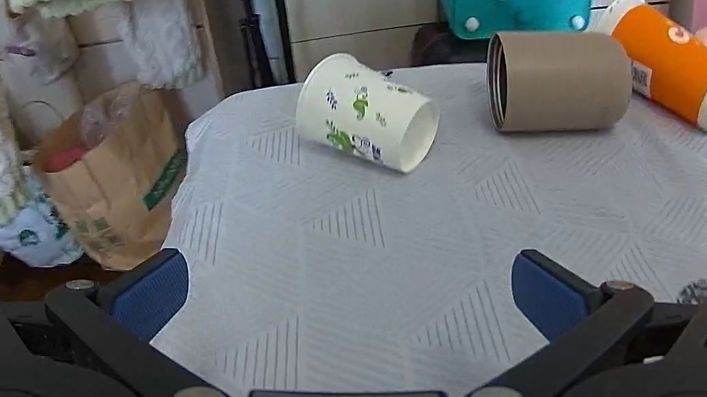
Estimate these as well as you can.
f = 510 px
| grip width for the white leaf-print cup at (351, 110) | 6 cm |
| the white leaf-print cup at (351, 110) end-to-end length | 10 cm |
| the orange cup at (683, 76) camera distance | 35 cm |
